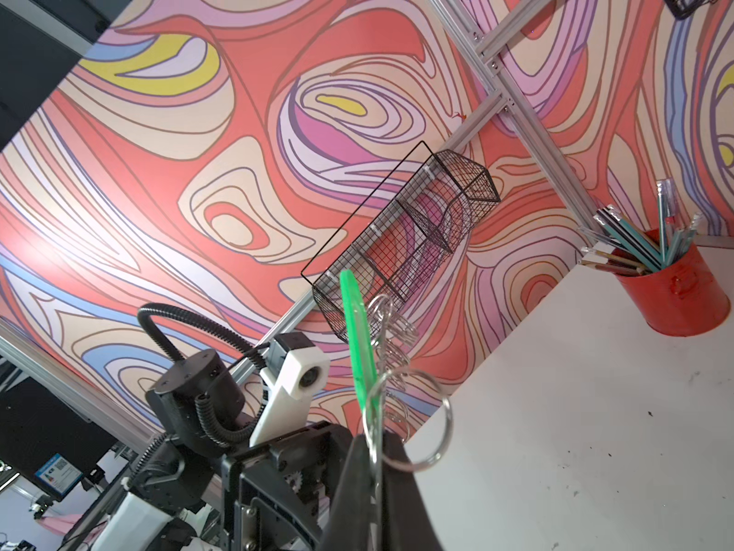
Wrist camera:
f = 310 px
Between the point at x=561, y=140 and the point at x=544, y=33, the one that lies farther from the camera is the point at x=561, y=140.
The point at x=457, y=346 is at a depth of seven hundred thirty-two millimetres.
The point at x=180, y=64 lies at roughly five hundred sixty-nine millimetres from the camera.
